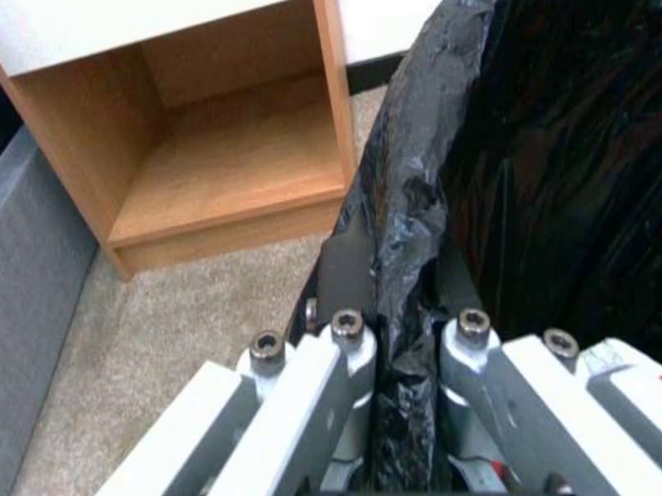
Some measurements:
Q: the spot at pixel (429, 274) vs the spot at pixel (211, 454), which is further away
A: the spot at pixel (429, 274)
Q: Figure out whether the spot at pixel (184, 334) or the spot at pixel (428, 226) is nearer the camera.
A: the spot at pixel (428, 226)
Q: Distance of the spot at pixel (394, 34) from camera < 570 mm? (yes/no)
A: no
